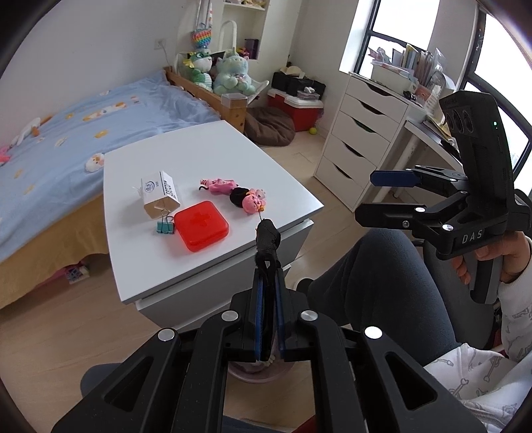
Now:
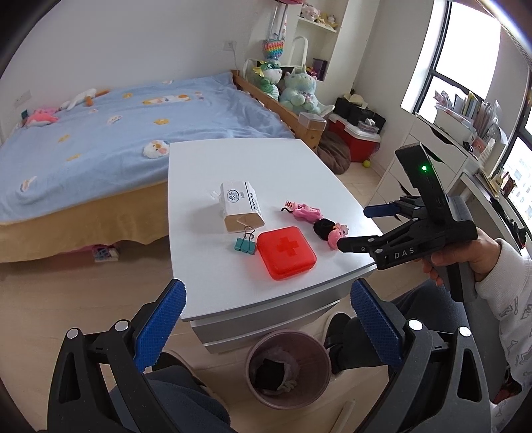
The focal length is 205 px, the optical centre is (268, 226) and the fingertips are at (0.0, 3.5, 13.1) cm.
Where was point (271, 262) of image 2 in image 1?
[186, 236]
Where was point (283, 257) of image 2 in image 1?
[196, 230]
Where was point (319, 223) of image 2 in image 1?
[233, 193]
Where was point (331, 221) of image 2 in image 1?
[244, 188]
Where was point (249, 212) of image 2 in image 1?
[162, 197]
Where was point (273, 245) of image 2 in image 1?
[187, 221]
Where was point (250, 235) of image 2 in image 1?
[170, 217]
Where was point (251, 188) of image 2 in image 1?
[166, 176]
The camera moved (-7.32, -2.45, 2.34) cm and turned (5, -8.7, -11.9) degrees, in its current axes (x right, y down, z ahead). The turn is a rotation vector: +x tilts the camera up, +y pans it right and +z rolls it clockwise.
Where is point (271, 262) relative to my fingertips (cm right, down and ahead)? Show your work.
Same point in image 1: (186, 236)
Lens distortion: too large to triangulate
Estimated depth ≈ 23.4 cm
Right of the camera = (x - centre x) × depth / focal length = (271 - 268) × 23.4 / 205 = 0.3 cm
Down from the camera = (y - centre y) × depth / focal length = (262 - 226) × 23.4 / 205 = 4.1 cm
From the fingertips = (right, down, depth) - fingertips = (0.3, 4.1, 23.4) - (0.0, 3.5, 13.1) = (0.3, 0.6, 10.3) cm
If I closed now, would that point be between the fingertips? no
